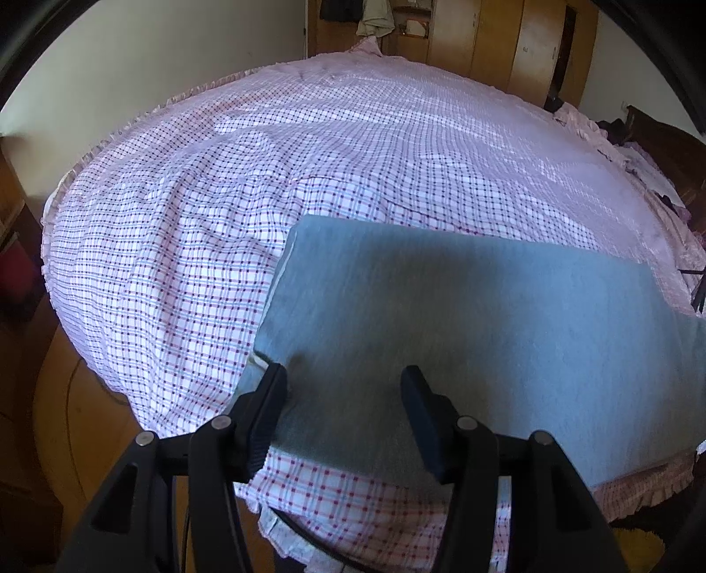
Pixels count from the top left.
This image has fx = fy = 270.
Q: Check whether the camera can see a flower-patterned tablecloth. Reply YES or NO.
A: NO
